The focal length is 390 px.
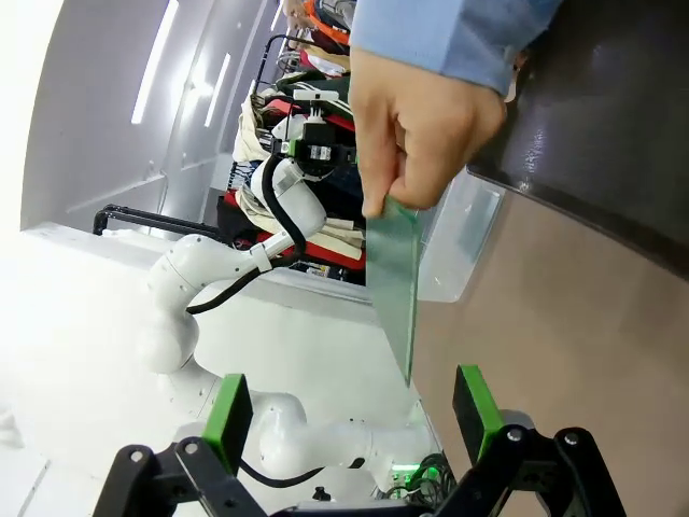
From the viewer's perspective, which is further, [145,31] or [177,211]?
[177,211]

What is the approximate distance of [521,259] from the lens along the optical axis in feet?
1.640

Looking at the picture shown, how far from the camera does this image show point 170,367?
69.7 cm

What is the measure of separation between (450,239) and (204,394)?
0.569 meters

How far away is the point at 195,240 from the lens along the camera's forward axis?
0.726m

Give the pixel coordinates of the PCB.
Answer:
[395,291]

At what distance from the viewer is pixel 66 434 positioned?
206.4 centimetres

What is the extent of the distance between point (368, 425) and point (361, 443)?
0.052m

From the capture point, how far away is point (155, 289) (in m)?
0.699

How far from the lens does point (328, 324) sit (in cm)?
188.8

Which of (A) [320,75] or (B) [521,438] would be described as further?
(A) [320,75]

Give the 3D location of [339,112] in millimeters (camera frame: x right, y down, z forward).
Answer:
(-23, -657, 1565)

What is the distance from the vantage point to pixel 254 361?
1.919 metres

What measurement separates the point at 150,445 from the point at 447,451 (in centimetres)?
225.0

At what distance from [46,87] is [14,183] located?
1.741ft

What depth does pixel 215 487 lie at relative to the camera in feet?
0.259

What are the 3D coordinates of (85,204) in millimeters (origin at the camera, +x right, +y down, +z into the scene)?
(-1849, -447, 2310)

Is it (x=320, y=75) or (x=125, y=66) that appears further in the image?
(x=125, y=66)
